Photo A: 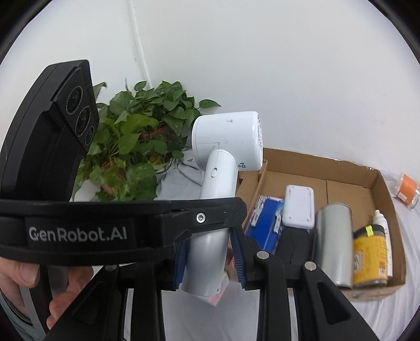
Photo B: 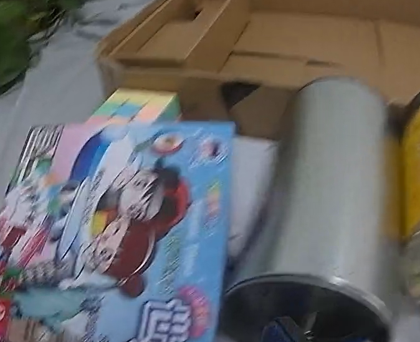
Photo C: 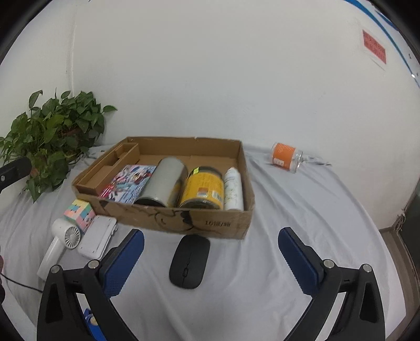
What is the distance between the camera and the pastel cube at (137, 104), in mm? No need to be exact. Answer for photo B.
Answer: Approximately 306 mm.
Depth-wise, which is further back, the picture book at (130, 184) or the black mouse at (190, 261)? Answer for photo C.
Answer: The farther one is the picture book.
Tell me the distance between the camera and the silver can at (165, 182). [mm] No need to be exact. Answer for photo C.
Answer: About 292 mm.
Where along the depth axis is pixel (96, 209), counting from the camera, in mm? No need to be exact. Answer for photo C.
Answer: That's 285 mm.
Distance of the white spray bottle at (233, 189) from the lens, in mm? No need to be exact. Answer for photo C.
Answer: I'd estimate 314 mm.
